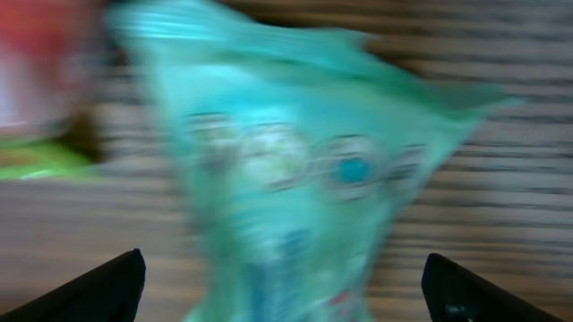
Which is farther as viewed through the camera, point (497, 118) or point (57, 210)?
point (57, 210)

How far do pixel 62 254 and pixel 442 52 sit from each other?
6.51 inches

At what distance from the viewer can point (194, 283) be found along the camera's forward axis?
137mm

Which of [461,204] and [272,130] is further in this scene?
[461,204]

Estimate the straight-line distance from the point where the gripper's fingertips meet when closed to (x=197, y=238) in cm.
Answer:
4.2

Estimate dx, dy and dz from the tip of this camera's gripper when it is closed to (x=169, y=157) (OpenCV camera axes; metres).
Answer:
(-0.038, -0.036, 0.001)

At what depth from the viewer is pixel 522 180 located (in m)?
0.096

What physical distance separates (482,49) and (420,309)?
12.3 centimetres

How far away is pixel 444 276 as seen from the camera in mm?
83

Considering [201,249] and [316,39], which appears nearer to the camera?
[316,39]

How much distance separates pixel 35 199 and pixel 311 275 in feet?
0.354

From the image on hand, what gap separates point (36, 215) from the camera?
0.375 feet

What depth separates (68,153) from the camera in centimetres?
8.7

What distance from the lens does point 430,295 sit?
0.090 m

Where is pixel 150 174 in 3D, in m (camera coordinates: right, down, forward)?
(-0.046, 0.005, 0.100)

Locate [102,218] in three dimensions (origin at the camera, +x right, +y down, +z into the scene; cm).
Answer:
(-7.2, 2.3, 11.4)

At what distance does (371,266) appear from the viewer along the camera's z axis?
0.409 feet

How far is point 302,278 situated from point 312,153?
0.035 m

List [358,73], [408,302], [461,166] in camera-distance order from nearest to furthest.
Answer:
[358,73], [461,166], [408,302]

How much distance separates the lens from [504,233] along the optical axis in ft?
0.361

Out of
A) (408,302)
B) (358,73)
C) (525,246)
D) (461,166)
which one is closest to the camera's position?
(358,73)

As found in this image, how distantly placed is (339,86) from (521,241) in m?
0.105

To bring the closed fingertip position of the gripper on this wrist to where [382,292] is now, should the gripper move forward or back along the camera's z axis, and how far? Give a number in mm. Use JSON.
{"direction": "forward", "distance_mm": 40}

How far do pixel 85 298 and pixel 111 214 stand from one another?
0.050 m

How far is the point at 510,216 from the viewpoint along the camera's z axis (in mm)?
105

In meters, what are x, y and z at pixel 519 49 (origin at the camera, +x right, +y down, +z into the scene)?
(0.060, -0.028, 0.073)

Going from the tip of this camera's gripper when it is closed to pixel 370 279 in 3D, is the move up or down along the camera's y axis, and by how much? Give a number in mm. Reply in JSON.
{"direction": "down", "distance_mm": 19}
